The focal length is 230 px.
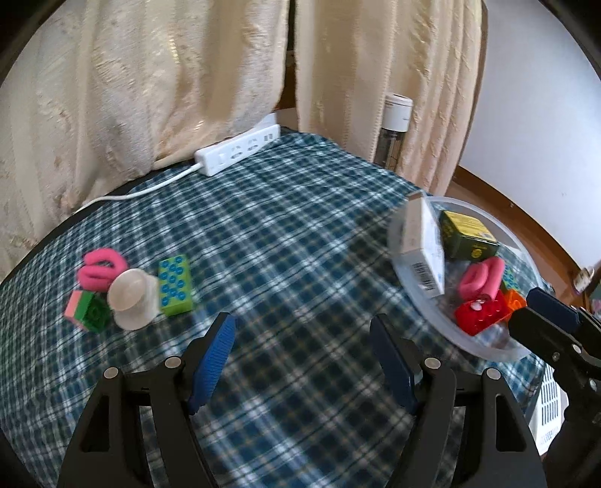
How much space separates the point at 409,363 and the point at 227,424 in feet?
0.438

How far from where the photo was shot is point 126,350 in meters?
0.152

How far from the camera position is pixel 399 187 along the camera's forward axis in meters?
0.334

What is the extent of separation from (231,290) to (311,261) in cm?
8.3

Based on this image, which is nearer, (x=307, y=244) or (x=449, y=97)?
(x=307, y=244)

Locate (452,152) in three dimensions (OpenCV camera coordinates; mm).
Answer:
(879, -598, 1040)

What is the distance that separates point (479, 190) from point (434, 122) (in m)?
1.590

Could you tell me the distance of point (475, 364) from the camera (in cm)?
14.8

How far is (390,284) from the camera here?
0.211m

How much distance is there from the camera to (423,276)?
0.185m

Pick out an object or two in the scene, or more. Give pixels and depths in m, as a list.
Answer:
- bowl (409,277): 0.177 m
- loose toys (131,289): 0.175 m
- table (300,210): 0.286 m

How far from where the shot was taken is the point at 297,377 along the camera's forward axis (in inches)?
6.09

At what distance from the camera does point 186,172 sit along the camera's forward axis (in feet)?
1.053

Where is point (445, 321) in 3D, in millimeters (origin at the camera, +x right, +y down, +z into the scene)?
(110, 51, 147)

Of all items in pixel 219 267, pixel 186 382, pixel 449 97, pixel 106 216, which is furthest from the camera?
pixel 449 97

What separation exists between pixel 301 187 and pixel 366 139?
314 mm

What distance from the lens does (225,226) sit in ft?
0.872

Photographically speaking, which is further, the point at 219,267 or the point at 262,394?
the point at 219,267
